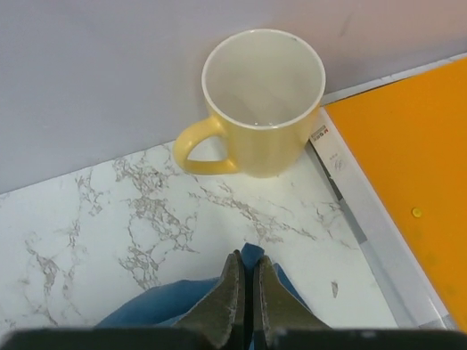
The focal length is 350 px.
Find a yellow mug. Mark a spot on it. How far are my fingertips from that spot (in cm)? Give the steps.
Where the fingertips would meet: at (251, 263), depth ≈ 14.9 cm
Yellow mug: at (262, 89), depth ≈ 27.8 cm
Forward = object depth − fingertip depth = 27.8 − 14.9 = 12.9 cm
Right of the fingertips ≈ 0.7 cm
Down from the fingertips ≈ -12.1 cm
Distance = √(forward² + right² + down²) = √(12.9² + 0.7² + (-12.1)²) = 17.7 cm
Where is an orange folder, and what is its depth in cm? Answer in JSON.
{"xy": [454, 178], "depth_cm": 28.2}
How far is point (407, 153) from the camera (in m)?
0.286
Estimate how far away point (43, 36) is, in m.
0.193
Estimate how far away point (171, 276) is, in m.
0.290
